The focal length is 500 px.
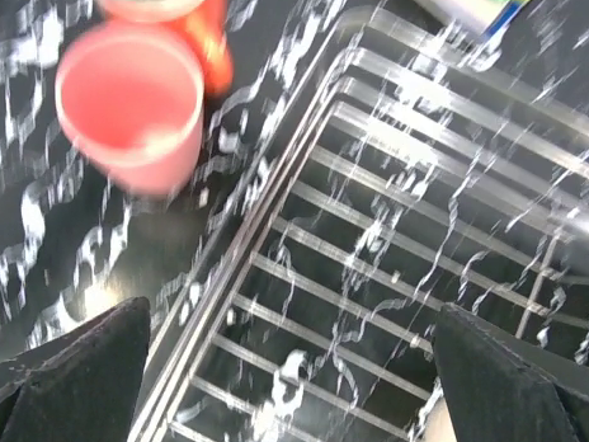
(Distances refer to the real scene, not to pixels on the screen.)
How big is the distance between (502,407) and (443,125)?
344mm

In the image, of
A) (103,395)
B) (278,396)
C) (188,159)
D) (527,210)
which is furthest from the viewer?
(527,210)

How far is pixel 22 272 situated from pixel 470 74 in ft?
1.264

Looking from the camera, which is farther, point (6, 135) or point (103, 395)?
point (6, 135)

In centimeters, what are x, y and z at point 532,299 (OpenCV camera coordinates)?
(18.6, 6.1, 38.4)

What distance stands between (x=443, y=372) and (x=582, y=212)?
33.6cm

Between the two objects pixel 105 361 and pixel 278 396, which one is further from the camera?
pixel 278 396

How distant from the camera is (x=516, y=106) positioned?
42.6 centimetres

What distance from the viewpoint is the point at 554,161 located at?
1.368ft

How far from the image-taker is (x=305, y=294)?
1.196 ft

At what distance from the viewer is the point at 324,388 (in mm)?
349

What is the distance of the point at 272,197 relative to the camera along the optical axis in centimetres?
38.0

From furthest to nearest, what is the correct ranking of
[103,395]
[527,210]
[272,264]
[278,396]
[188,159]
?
[527,210] > [272,264] > [278,396] > [188,159] > [103,395]

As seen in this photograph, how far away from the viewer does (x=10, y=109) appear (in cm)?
37.3

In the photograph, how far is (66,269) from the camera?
0.349m

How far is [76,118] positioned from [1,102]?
136mm

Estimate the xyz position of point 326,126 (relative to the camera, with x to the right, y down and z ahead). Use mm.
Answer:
(26, -74, 400)

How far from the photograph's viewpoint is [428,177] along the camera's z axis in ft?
1.311

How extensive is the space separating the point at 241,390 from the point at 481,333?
26.0 centimetres

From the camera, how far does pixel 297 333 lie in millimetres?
357

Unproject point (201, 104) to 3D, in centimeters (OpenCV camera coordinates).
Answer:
(-5.1, -6.4, 27.8)

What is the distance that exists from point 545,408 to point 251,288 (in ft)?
0.950

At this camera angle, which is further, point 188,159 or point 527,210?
point 527,210
